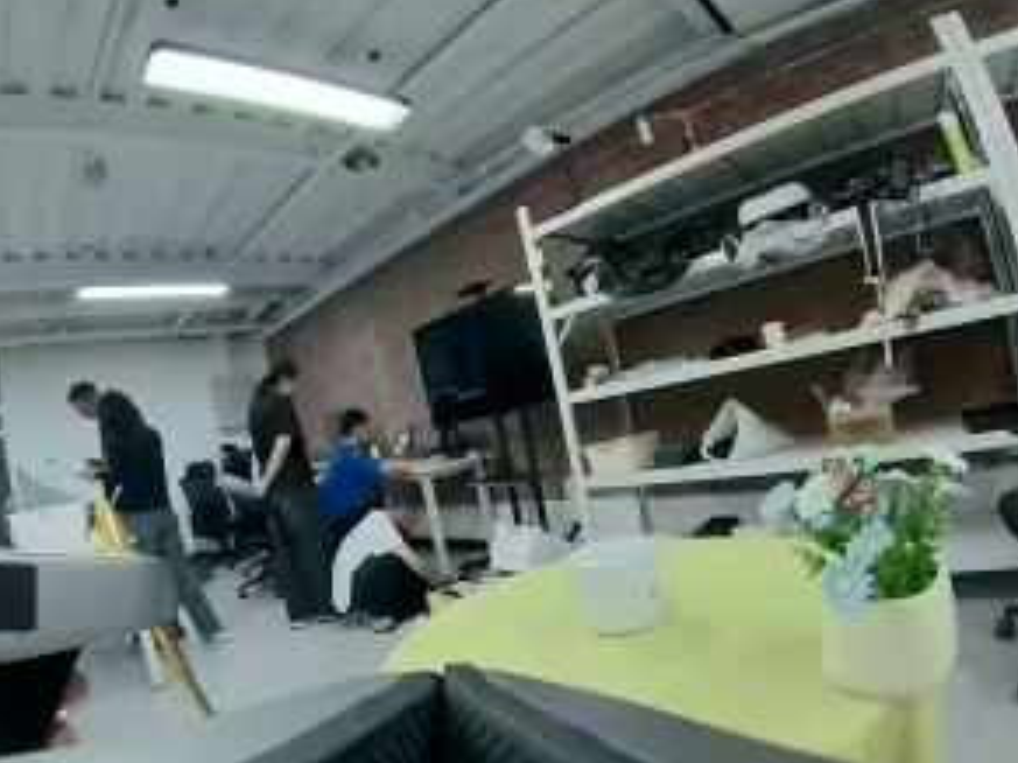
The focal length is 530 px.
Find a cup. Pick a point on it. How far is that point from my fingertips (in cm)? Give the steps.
Where the fingertips would meet: at (405, 658), depth ≈ 10.7 cm
Cup: at (620, 586), depth ≈ 58.2 cm
Forward = object depth - fingertip depth = 58.2 - 10.7 = 47.5 cm
Right of the fingertips ≈ 21.9 cm
Down from the fingertips ≈ 15.4 cm
Distance = √(forward² + right² + down²) = √(47.5² + 21.9² + 15.4²) = 54.5 cm
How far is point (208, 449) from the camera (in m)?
6.154
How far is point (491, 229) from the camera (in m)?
3.858
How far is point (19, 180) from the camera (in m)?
2.805
